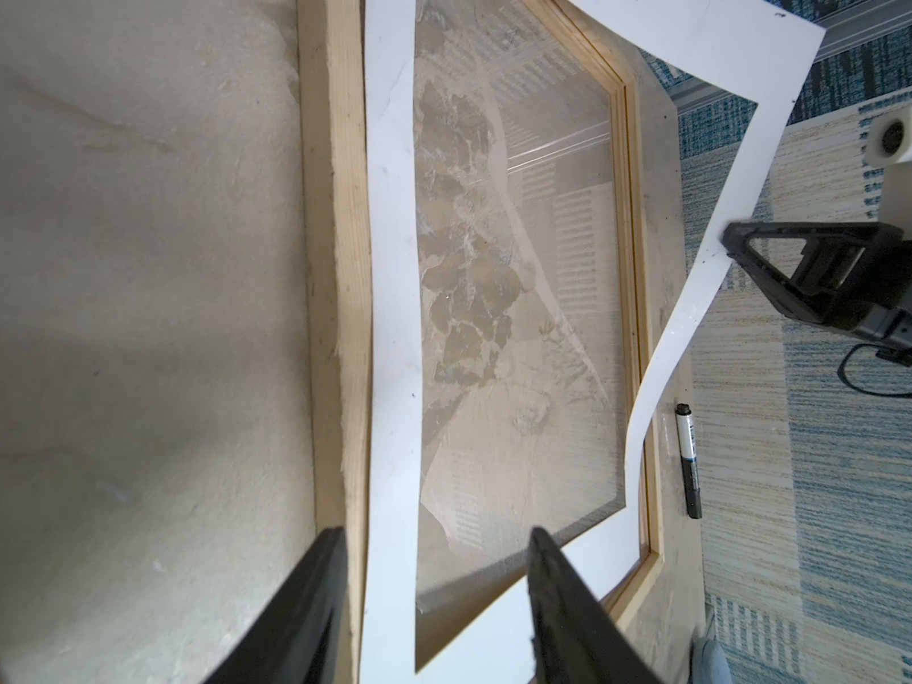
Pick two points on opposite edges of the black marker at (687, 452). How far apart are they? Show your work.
Actual span ~ 14.9 cm
Opposite edges: (682, 403), (696, 518)
Span in pixels = sqrt((696 - 682)**2 + (518 - 403)**2) = 116 px
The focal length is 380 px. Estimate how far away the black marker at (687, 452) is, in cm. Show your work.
Distance from the camera = focal length * actual span / span in pixels = 380 * 14.9 / 116 = 48.8 cm
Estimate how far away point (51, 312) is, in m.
0.092
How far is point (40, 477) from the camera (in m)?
0.090
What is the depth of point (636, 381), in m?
0.360
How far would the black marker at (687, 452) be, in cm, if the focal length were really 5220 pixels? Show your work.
Distance from the camera = focal length * actual span / span in pixels = 5220 * 14.9 / 116 = 670.5 cm
